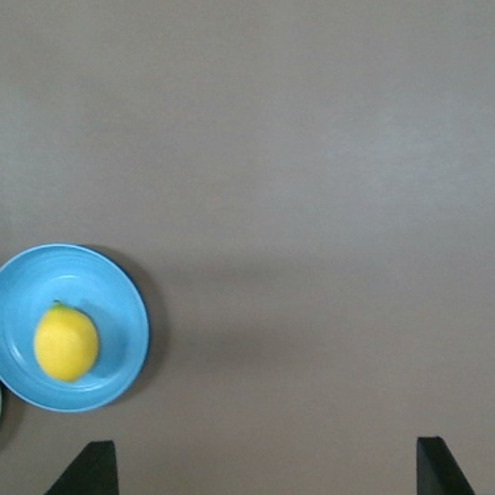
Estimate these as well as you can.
With the wrist camera held in place, toward which side should the blue plate located at (x=15, y=296) be moved to centre it horizontally in the image? Return JSON.
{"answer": "right"}
Quick check: is the lemon less than 4.6 inches wide? Return JSON.
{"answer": true}
camera frame: the location of the blue plate located at (x=15, y=296) relative to the lemon located at (x=66, y=342), as left/right, up/down, forward/back distances? Report lengths in inches. Count left and down and forward as positive. Return JSON.
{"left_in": 3.3, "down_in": -1.8, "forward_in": 1.8}
